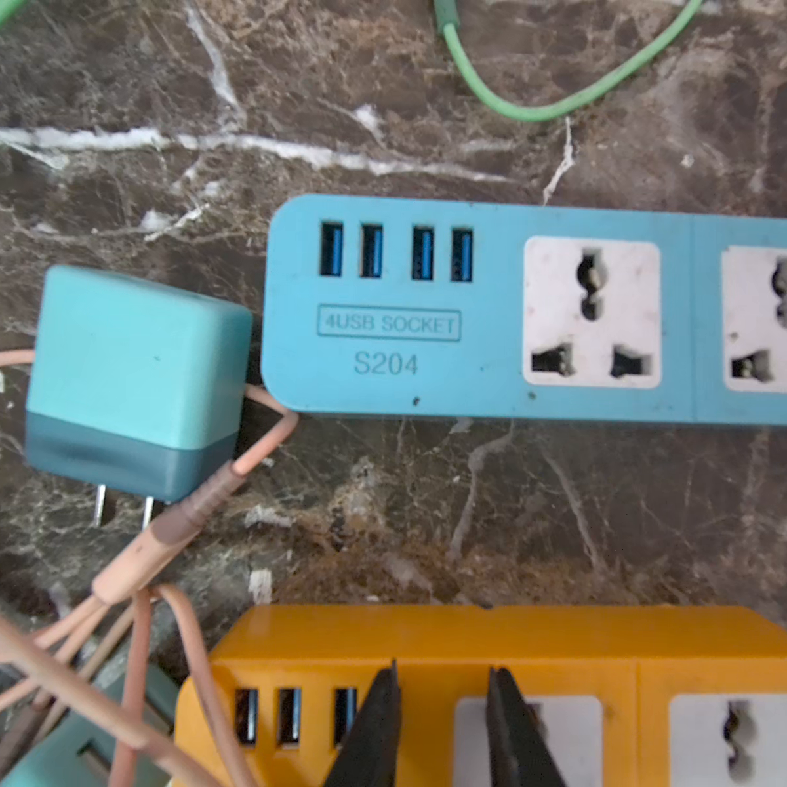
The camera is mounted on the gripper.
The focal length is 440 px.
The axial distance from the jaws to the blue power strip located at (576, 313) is 4.1 cm.
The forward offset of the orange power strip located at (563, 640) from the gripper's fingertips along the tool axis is 1.0 cm.
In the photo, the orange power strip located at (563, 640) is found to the right of the gripper.
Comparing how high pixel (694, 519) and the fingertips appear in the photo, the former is higher.
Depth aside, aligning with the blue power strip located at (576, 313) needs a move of 3.2 cm to the right and 5.7 cm up.
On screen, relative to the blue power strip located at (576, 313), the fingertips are lower.
